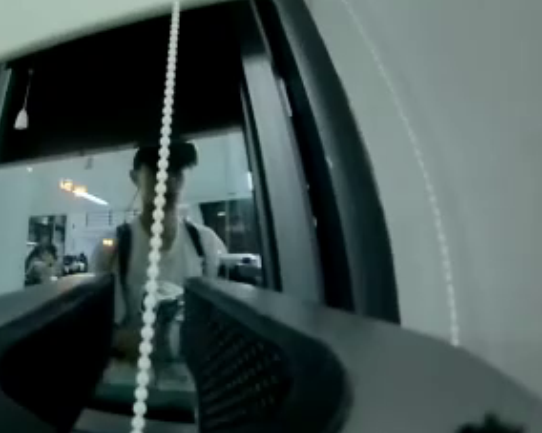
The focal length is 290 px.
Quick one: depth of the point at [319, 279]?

266 millimeters

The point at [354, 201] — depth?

238 millimeters

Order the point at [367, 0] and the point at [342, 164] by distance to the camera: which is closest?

the point at [367, 0]

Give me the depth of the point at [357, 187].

239 millimeters

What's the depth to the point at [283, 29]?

264 millimeters

